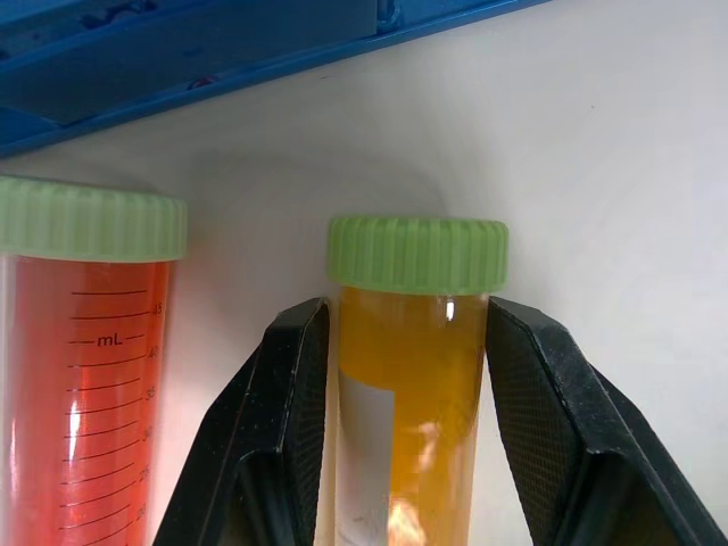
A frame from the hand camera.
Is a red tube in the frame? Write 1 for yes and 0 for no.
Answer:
1
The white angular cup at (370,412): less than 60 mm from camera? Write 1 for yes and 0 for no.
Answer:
not found
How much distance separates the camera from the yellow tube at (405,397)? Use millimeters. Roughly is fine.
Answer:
90 mm
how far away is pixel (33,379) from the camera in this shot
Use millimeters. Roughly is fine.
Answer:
89 mm
